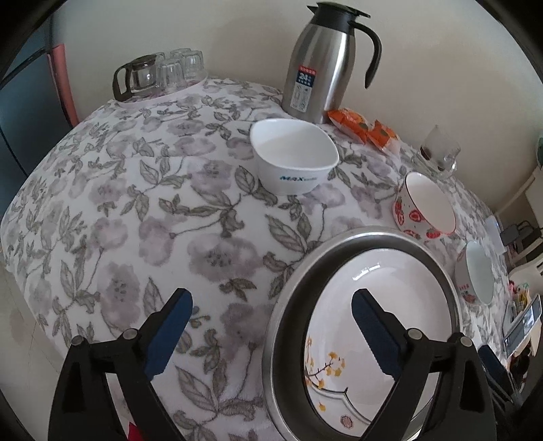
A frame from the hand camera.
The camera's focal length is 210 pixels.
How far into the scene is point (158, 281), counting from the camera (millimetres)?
~196 millimetres
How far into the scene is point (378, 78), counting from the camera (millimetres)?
~359 millimetres
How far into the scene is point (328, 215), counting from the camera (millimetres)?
~269 millimetres
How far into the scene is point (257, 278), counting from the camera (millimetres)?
~215 millimetres
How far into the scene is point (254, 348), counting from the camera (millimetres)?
~178 millimetres
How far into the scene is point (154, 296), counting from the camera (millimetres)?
~187 millimetres
